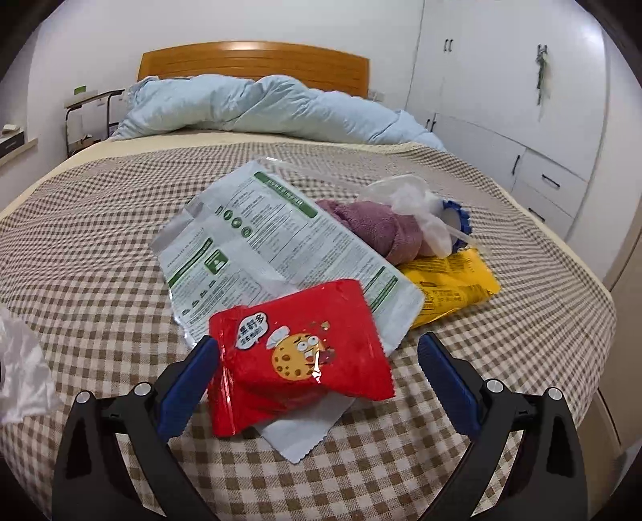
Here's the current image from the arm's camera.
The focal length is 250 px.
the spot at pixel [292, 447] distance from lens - 91mm
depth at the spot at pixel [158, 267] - 170mm
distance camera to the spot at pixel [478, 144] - 1190mm
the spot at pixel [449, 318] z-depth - 183mm
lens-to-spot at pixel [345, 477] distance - 84mm
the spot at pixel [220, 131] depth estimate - 802mm
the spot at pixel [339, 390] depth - 94mm
